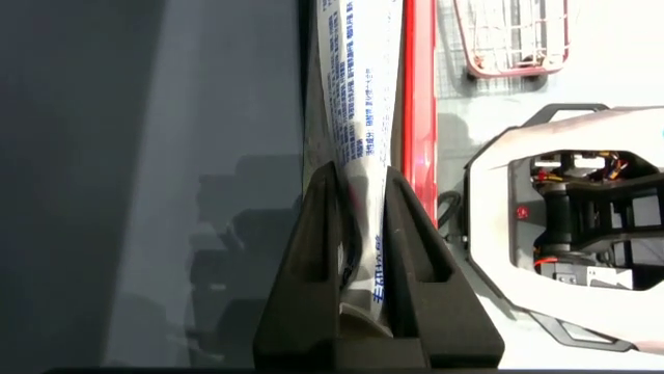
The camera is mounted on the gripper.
1. Which object has the greater depth, the point at 509,112 or the point at 612,170?
The point at 509,112 lies farther out.
2. Give me the range from the camera to the point at 538,143.
Maybe 31.9 in.
3. What's the depth of the point at 459,76 in this frame?
Its depth is about 42.0 in.
4. How far away from the viewer does the point at 623,302 sit?
Roughly 28.4 in from the viewpoint.
5. What's the z-distance of the point at 491,117 from the camera?
41.0 in or so.
6. Is the point at 550,190 less than 40 in away from where the picture was taken?
yes
